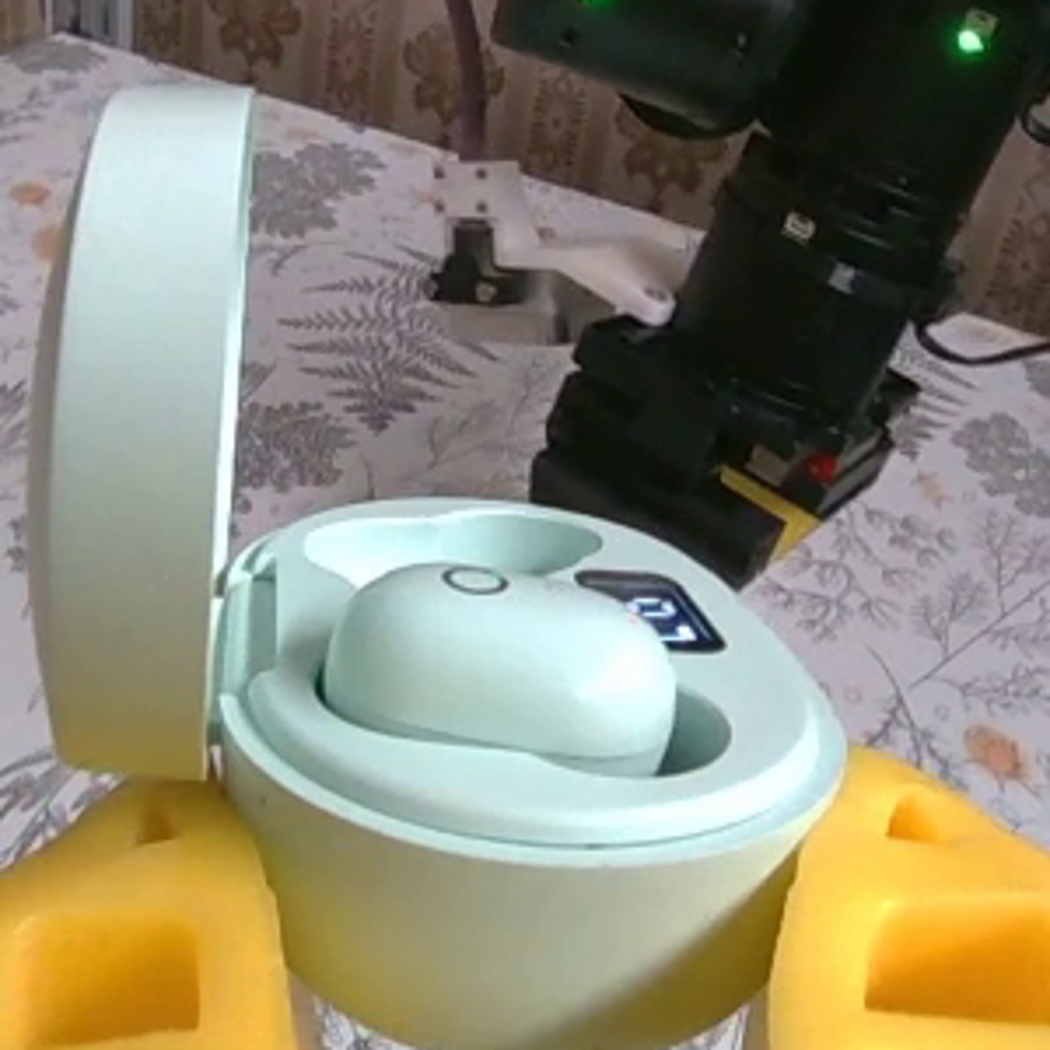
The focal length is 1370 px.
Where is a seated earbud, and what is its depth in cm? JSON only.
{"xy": [446, 652], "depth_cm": 8.4}
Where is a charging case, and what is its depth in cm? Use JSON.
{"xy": [509, 908], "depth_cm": 7.5}
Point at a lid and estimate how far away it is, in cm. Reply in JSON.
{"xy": [134, 390], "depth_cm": 7.9}
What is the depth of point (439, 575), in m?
0.09
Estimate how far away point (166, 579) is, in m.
0.08
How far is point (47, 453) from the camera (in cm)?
8.0
